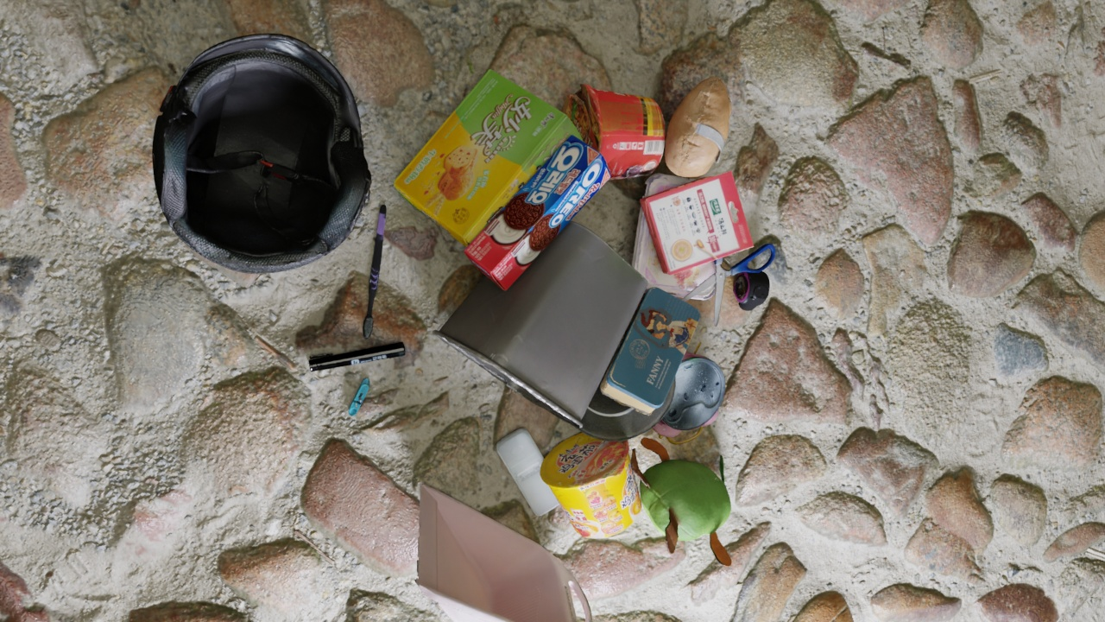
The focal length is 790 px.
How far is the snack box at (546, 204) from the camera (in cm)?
99.7
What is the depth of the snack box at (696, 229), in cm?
111.3
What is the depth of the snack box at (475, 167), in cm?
104.6
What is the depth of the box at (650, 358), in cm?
110.1
